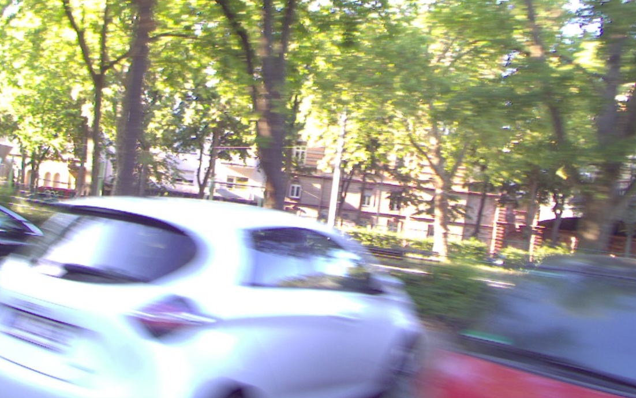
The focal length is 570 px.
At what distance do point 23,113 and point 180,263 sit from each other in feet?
134

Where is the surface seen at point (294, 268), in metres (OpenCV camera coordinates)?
(-0.15, 0.42, 3.56)

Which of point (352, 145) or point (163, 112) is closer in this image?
point (352, 145)

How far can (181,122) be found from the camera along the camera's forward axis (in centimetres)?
5121

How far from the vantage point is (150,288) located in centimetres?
269

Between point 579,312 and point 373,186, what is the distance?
54218 mm

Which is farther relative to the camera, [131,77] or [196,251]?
[131,77]

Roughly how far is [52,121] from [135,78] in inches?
1401

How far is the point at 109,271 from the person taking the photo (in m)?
2.98

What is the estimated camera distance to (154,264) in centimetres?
283

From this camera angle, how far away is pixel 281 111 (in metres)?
12.0

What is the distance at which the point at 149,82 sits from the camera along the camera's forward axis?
6281mm

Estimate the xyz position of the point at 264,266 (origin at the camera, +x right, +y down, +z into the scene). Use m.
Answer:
(-0.31, 0.38, 3.25)

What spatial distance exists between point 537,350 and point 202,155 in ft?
195

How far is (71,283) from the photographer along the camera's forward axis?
9.02ft

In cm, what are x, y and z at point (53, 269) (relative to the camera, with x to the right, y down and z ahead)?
(-134, 34, 279)

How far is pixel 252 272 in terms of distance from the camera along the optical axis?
3114 millimetres

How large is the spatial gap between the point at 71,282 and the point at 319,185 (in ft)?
182

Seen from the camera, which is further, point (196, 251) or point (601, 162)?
point (601, 162)

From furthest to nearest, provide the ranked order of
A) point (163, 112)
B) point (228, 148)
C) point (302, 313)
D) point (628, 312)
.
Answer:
point (228, 148), point (163, 112), point (302, 313), point (628, 312)

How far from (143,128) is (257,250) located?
142 inches

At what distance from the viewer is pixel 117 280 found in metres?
2.70

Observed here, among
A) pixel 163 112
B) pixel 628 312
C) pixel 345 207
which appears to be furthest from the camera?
pixel 345 207
